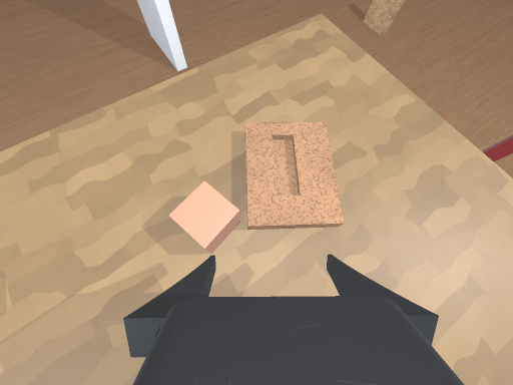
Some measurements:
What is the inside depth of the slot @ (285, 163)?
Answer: 0.9 cm
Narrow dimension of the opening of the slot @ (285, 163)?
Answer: 2.2 cm
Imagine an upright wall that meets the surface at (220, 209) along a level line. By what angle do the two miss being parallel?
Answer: 90°
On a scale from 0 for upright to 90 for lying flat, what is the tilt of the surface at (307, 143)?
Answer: 90°
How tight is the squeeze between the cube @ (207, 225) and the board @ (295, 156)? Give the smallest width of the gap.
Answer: 0.6 cm
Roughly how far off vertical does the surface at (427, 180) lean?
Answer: 90°
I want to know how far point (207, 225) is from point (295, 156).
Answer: 11.2 cm
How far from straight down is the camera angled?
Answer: 21°
